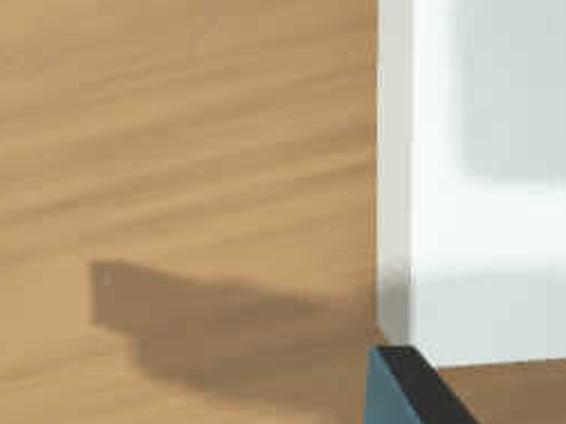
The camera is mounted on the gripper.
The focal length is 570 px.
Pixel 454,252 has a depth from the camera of 5in.
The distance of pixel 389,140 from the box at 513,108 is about 1in.
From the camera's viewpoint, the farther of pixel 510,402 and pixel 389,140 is pixel 510,402.
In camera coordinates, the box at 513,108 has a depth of 5in.
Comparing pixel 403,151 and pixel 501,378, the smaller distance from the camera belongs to pixel 403,151.
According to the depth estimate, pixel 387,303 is 6in from the camera.
